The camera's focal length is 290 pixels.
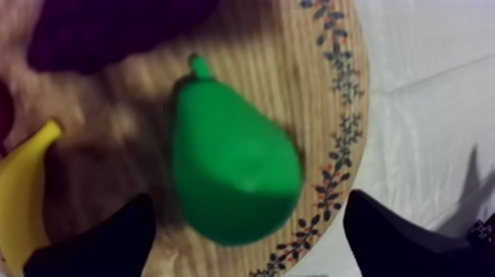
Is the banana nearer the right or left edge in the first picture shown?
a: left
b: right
a
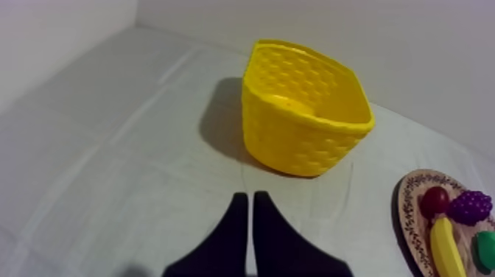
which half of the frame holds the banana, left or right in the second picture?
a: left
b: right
b
